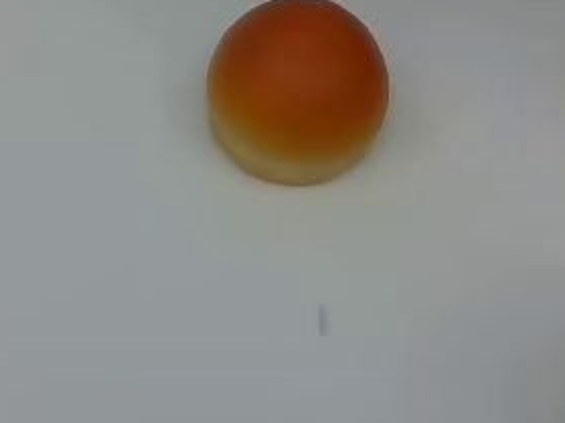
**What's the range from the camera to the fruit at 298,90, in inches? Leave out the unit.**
16.8

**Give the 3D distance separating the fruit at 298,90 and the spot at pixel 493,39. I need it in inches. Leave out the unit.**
4.5

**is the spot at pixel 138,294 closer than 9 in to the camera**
no

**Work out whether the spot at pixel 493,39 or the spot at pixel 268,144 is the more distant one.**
spot at pixel 493,39

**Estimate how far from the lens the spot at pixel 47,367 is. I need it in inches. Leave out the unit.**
15.9

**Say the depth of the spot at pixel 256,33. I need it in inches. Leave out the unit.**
17.1

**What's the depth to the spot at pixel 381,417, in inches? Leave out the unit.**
16.1

